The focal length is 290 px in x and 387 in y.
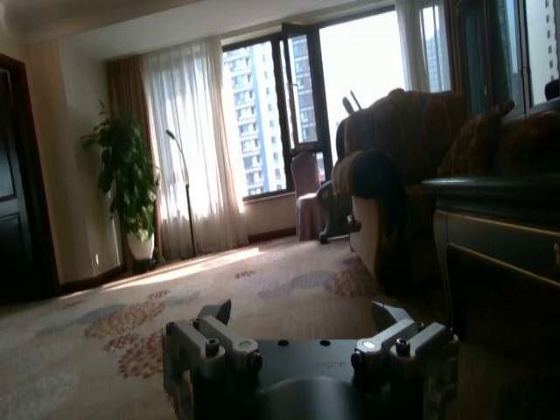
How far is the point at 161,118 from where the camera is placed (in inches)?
168.67

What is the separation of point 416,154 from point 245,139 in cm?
284.1

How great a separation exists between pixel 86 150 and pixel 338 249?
10.523 feet

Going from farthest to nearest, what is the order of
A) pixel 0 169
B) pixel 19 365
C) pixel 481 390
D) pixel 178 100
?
pixel 178 100
pixel 0 169
pixel 19 365
pixel 481 390

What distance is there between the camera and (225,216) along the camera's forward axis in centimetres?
422.2

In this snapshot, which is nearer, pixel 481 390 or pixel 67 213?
pixel 481 390

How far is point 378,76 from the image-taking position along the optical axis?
13.807ft

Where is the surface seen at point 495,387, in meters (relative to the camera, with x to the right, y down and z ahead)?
(0.669, 0.406, 0.887)

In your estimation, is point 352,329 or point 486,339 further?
point 352,329

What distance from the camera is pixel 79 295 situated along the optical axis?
125.01 inches

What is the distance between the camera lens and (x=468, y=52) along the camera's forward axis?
143.81 inches

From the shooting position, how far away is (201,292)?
2420mm

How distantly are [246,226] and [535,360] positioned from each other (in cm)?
361.8

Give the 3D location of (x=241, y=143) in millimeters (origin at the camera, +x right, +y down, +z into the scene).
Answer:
(-636, -829, 4422)

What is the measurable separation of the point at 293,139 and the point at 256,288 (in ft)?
7.802

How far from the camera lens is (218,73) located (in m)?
4.159

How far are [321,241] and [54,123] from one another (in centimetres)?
330.7

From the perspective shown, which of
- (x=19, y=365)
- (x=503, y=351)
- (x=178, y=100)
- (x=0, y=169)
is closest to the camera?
(x=503, y=351)

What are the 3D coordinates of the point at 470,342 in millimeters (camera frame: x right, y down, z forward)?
(732, 374, 1103)

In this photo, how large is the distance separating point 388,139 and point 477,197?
1.284 m

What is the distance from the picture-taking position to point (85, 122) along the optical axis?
356.1 cm

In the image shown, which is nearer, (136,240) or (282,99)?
(136,240)

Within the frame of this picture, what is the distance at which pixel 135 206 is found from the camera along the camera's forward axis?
11.551 ft
